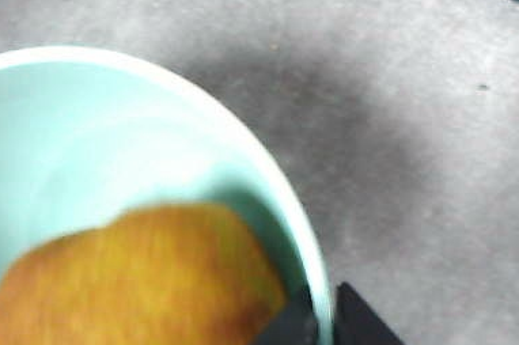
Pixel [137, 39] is 0.0 centimeters above the counter.
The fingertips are 4.1 centimeters off the counter.
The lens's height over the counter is 16.4 centimeters.
